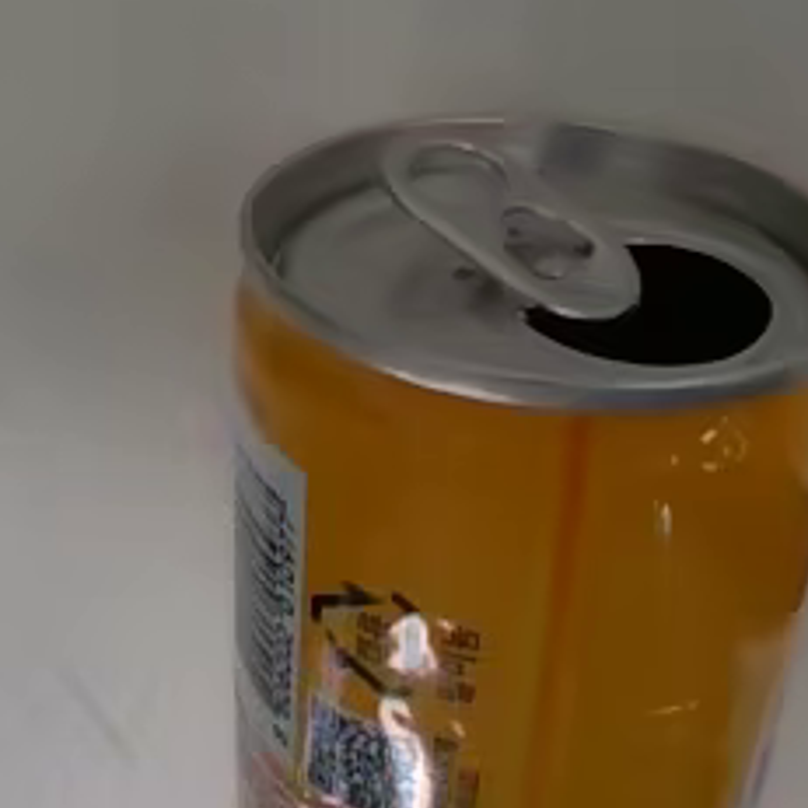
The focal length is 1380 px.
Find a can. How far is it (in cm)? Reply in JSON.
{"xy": [515, 746], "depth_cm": 10.6}
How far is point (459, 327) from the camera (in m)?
0.108
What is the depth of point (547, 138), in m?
0.138
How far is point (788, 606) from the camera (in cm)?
11.3
